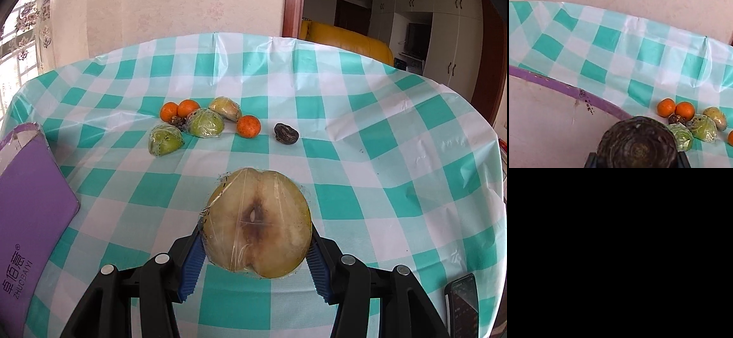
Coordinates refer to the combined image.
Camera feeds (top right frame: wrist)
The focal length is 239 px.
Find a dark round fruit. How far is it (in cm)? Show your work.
Position in the image: (637, 156)
Endpoints: (597, 157), (677, 157)
Apparent size = 677 - 597 = 80 px
Actual size ~ 3.7 cm
Depth = focal length * actual size / apparent size = 239 * 3.7 / 80 = 11.1 cm
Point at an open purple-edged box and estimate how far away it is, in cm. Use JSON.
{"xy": [524, 75], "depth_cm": 30.0}
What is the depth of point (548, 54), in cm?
45.5
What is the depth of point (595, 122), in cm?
29.4
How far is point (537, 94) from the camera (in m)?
0.30
